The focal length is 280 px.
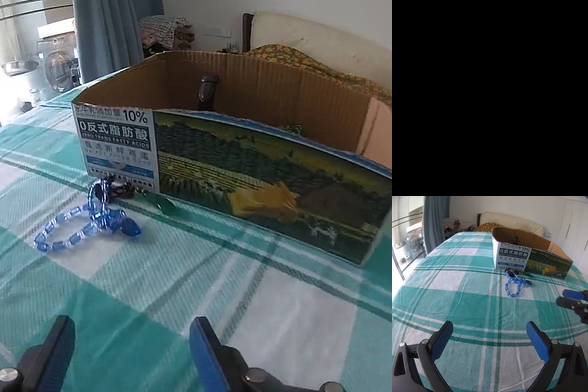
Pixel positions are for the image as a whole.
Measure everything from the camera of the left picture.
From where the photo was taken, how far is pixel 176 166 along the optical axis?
0.219m

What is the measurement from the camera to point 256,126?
0.172m

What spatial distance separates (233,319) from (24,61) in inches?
122.22

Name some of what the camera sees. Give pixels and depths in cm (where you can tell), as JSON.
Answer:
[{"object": "box", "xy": [267, 189], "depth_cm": 19.7}, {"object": "bracelet", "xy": [69, 238]}]

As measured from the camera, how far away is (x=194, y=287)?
0.172 metres

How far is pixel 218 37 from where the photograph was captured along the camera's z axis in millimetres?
2271

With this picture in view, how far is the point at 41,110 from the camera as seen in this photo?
0.448 meters

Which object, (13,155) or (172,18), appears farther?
(172,18)

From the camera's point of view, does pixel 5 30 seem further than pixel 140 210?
Yes

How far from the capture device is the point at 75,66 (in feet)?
5.673

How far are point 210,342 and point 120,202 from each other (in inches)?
6.60

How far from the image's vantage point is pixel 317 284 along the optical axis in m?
0.180

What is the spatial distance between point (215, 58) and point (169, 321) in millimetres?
322

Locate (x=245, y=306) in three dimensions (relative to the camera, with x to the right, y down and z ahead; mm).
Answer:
(34, 67, 163)

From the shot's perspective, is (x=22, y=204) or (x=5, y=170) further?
(x=5, y=170)

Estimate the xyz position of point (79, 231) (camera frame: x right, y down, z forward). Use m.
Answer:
(-0.091, 0.027, 0.203)

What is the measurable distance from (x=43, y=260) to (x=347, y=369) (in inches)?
8.96

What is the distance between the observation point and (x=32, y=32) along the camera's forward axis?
2.201m
